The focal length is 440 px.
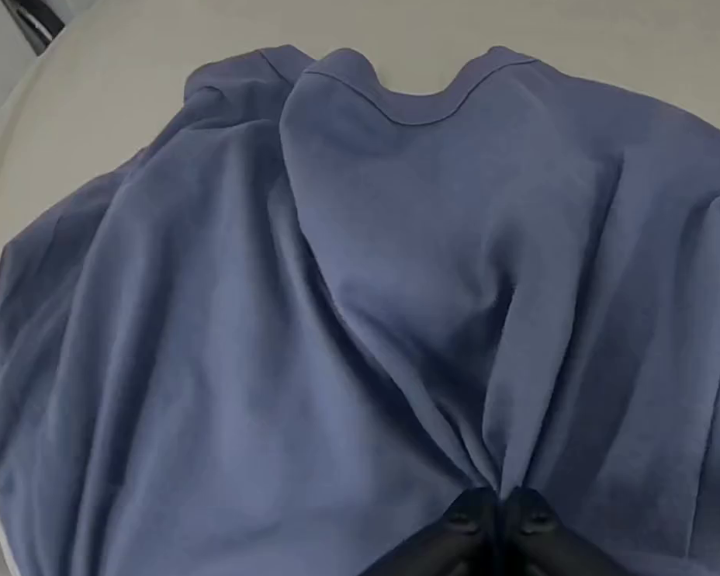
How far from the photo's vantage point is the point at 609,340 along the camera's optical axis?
109 mm

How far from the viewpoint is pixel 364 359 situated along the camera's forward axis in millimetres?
131

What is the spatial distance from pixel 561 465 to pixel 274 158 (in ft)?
0.48

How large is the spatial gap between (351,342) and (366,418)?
23 millimetres

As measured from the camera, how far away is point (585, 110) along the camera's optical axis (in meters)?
0.14

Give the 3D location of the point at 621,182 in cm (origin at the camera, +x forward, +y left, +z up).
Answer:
(12.4, -8.3, 3.7)

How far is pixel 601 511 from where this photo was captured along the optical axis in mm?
93

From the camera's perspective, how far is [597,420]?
10.3cm

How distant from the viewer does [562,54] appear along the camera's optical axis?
16.9cm

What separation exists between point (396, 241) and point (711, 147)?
0.12 m

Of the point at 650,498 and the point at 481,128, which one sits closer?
the point at 650,498

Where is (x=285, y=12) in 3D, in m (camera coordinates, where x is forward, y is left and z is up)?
(0.260, 0.062, 0.179)

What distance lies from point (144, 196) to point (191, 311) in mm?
54

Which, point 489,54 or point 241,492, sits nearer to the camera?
point 241,492

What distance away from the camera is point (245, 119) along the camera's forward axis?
0.18 metres

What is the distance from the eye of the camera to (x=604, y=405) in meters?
0.10

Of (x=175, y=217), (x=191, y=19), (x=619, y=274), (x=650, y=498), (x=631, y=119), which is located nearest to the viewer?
(x=650, y=498)

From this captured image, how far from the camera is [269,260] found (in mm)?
154

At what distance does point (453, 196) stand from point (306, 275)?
5.4cm

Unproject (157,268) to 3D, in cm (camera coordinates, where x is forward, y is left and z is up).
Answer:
(16.3, 7.9, 0.8)

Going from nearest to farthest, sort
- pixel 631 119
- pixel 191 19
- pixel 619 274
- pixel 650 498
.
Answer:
pixel 650 498 < pixel 619 274 < pixel 631 119 < pixel 191 19

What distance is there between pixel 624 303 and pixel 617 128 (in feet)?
0.23

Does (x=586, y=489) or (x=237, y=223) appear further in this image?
(x=237, y=223)
